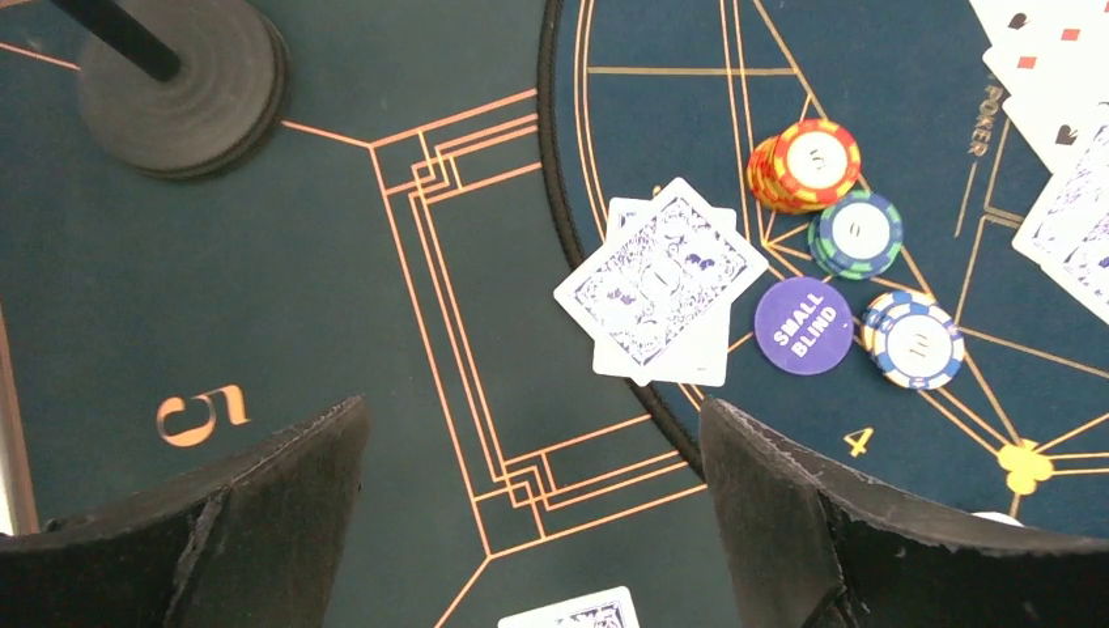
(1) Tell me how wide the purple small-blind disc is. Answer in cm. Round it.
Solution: About 5 centimeters
